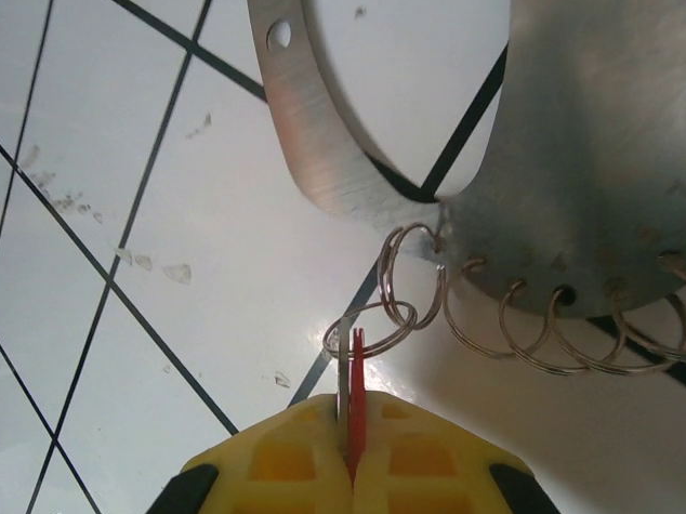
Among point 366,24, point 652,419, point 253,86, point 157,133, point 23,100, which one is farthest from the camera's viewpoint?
point 23,100

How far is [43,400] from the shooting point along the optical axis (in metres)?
0.215

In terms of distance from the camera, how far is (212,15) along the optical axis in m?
0.139

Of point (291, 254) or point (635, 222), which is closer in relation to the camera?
point (635, 222)

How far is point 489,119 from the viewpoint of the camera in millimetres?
96

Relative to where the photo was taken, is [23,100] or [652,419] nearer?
[652,419]

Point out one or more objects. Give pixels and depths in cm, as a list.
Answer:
- key (358, 376): 7.9 cm

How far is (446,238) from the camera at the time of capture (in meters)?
0.102

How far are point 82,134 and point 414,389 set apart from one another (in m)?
0.174

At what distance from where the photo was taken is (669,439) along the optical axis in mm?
80

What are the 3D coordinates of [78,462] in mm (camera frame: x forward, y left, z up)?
(200, 126, -98)

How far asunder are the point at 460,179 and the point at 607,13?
42mm

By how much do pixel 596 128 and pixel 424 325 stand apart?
56mm

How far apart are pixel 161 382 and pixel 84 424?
0.066 m

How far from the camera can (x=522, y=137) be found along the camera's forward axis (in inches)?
3.63

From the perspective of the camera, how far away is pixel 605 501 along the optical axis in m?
0.086

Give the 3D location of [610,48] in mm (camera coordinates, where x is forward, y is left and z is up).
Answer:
(83, -53, 41)

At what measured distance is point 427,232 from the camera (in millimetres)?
104
